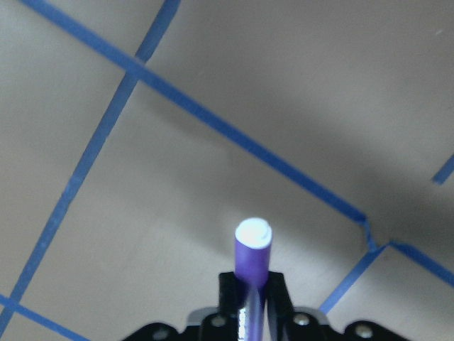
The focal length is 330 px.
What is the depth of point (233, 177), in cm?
27.5
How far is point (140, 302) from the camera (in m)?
0.312
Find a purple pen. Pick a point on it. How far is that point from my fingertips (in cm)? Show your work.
Where the fingertips would meet: at (254, 289), depth: about 16.0 cm
Purple pen: at (252, 234), depth: about 14.7 cm
Forward = object depth - fingertip depth = 14.7 - 16.0 = -1.3 cm
Right of the fingertips: about -0.2 cm
Down from the fingertips: about -3.0 cm
Straight-line distance = sqrt(forward^2 + right^2 + down^2) = sqrt((-1.3)^2 + (-0.2)^2 + (-3.0)^2) = 3.3 cm
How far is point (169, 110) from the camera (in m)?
0.261
